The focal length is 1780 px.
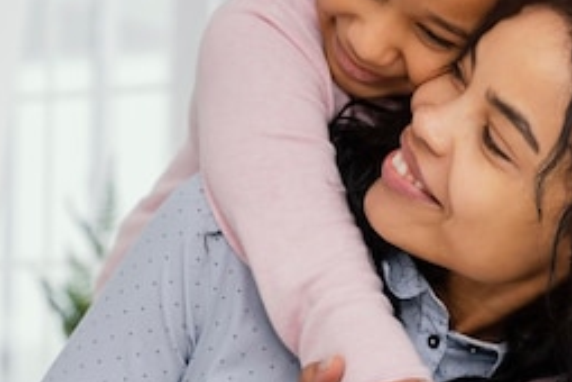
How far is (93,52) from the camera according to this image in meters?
4.05

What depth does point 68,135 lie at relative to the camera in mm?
4075

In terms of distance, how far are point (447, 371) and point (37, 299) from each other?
112 inches

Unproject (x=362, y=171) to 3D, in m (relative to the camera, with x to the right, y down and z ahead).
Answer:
(0.05, -0.01, 1.29)

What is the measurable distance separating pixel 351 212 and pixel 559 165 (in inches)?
6.5

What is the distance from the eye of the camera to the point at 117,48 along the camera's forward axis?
404 cm

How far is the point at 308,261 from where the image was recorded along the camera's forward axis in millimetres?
1152

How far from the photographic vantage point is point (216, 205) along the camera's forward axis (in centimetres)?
123

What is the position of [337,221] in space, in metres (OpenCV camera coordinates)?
(0.03, 0.02, 1.18)

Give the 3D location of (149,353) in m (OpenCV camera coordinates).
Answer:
(-0.09, 0.11, 1.19)

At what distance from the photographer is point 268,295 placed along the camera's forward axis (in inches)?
45.5

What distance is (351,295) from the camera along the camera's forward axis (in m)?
1.13

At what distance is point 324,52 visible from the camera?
1.36 m

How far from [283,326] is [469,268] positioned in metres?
0.13

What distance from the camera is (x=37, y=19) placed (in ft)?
13.2

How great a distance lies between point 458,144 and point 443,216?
0.16 feet

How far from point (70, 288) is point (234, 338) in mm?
2477

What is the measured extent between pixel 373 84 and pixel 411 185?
0.58 feet
